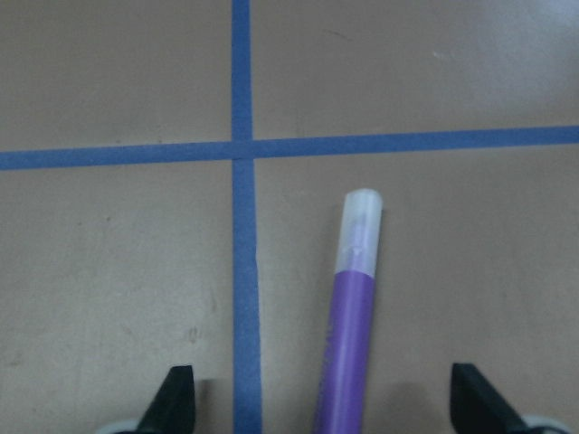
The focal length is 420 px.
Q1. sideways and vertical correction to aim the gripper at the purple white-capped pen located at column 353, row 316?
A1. 0.01 m right and 0.02 m up, roughly.

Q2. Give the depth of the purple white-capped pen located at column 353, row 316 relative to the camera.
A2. Somewhere near 0.15 m.

